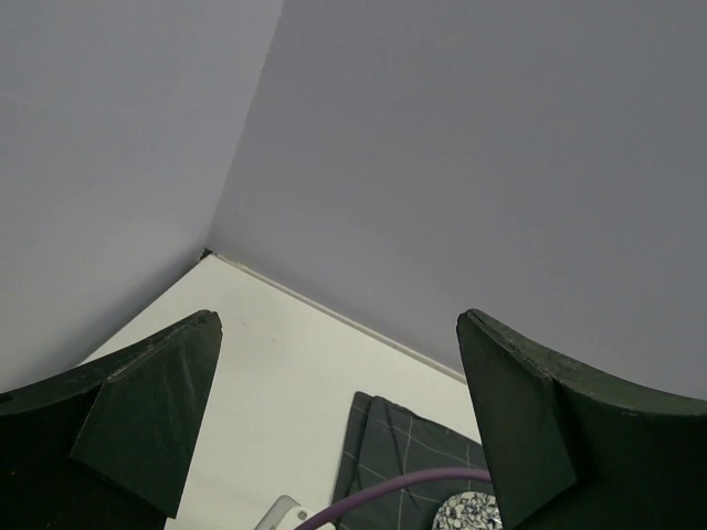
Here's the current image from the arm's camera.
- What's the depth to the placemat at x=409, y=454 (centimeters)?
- 60.2cm
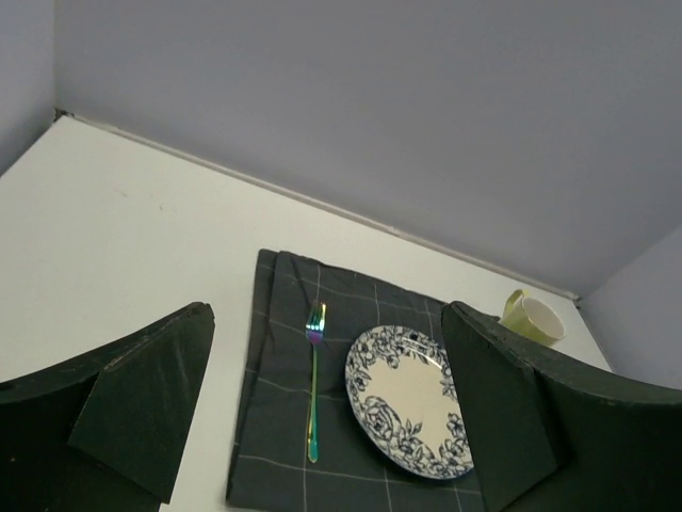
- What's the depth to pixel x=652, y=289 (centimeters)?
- 88.8cm
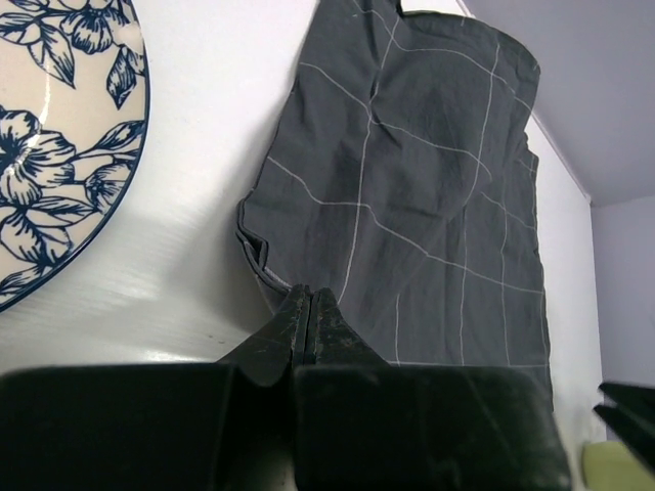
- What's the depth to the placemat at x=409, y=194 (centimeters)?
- 30.3cm
